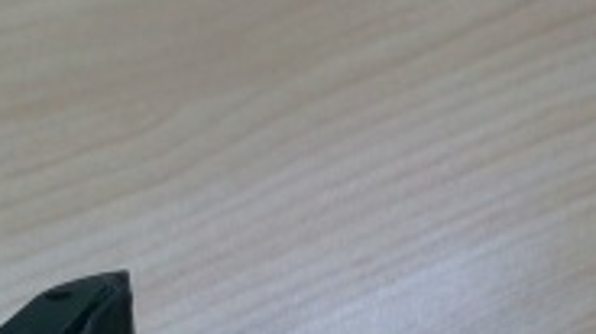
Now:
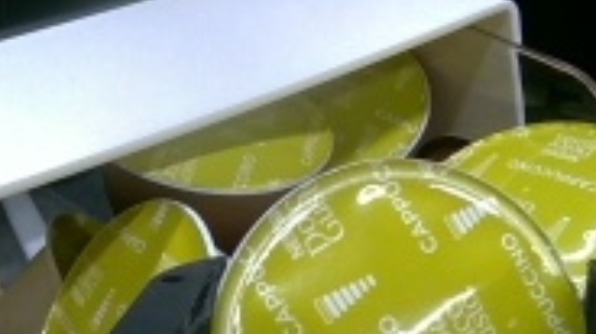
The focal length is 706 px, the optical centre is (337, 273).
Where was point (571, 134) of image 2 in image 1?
out of view
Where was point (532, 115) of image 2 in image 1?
out of view
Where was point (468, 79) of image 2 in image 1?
out of view
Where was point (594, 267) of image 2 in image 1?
on the gripper
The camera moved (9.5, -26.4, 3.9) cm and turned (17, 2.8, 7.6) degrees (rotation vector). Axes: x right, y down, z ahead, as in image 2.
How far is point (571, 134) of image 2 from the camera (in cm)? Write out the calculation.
Same point in image 1: out of view, so can't triangulate
Estimated depth ≈ 14.7 cm
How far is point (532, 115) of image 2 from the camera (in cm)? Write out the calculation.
Same point in image 1: out of view, so can't triangulate
Estimated depth ≈ 16.7 cm
